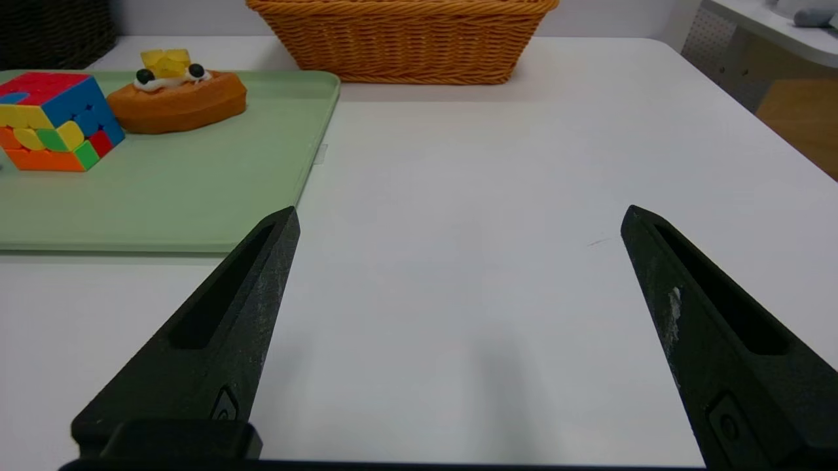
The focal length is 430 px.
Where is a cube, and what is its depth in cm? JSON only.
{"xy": [59, 126], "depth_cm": 30.1}
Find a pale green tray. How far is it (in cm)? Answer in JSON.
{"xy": [175, 195], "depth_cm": 30.1}
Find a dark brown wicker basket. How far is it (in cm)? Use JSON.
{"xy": [56, 31], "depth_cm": 43.9}
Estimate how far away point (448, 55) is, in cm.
41.3
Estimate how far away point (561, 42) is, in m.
0.541
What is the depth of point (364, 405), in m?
0.189
